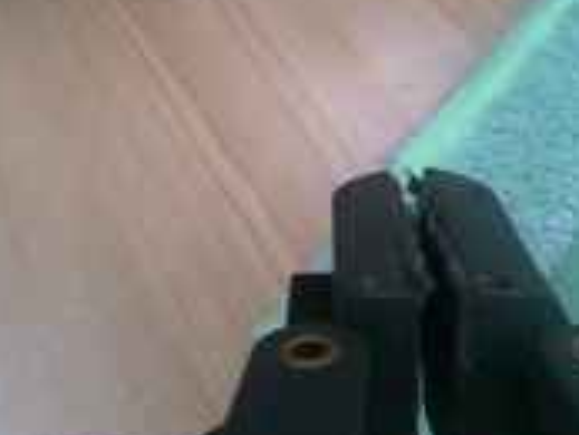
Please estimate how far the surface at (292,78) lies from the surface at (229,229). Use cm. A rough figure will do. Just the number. 4
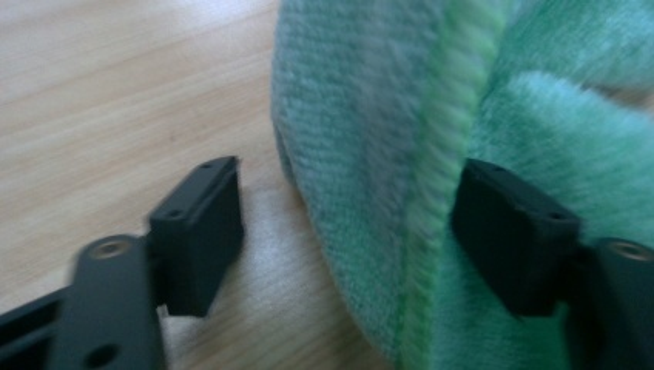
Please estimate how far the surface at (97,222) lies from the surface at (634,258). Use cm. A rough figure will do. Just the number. 14
